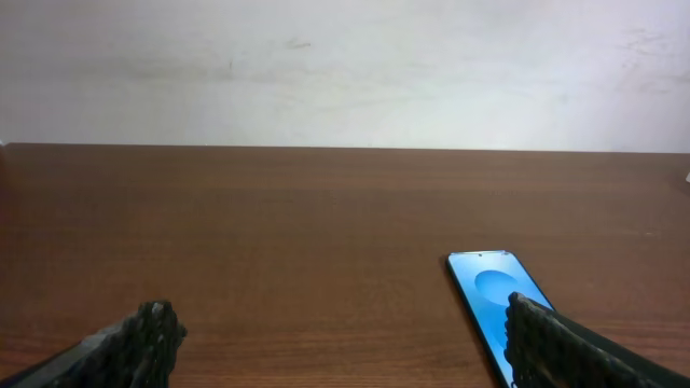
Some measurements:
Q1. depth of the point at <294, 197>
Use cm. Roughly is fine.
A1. roughly 47 cm

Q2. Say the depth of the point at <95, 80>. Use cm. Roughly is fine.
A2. roughly 55 cm

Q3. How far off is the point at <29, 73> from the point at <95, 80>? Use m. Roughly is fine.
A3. roughly 0.10 m

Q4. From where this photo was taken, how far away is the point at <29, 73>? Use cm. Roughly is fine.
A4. roughly 55 cm

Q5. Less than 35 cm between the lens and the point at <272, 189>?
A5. no

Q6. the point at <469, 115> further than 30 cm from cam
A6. yes

